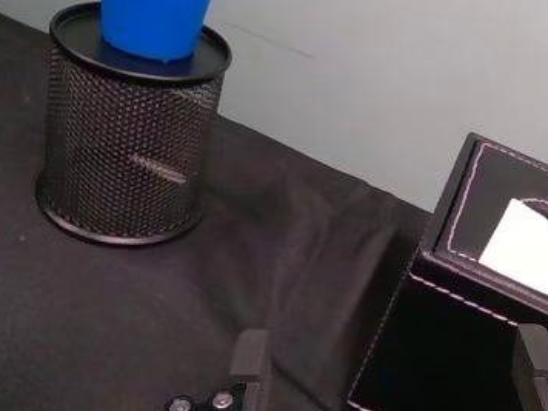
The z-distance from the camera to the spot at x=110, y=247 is 32.0 centimetres.
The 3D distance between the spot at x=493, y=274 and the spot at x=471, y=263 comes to 0.8 centimetres.
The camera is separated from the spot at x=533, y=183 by 27.3 centimetres.
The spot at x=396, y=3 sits 65.3 centimetres from the camera.
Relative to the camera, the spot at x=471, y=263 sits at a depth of 21.2 centimetres.
